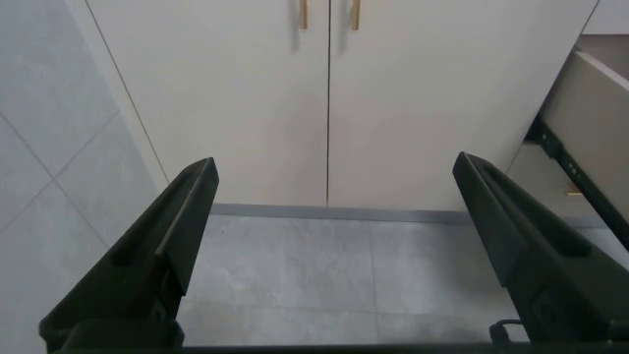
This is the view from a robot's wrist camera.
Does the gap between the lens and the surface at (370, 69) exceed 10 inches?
yes

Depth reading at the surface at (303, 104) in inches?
26.3 inches

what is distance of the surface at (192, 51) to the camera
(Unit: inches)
23.6 inches

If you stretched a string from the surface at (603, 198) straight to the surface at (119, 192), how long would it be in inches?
35.8 inches

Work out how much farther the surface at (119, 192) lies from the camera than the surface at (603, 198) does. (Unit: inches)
7.8 inches

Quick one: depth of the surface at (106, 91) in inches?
25.6 inches

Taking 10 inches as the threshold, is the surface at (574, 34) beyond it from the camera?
yes

